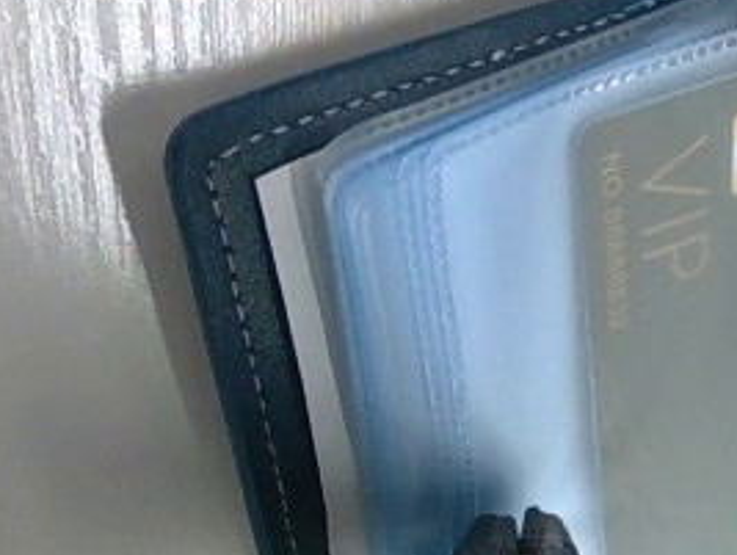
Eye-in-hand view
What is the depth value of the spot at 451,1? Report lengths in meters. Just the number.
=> 0.121
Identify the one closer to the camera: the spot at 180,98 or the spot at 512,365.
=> spot at 180,98
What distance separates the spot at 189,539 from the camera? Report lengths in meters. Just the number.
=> 0.125
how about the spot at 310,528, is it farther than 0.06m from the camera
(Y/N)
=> Y.
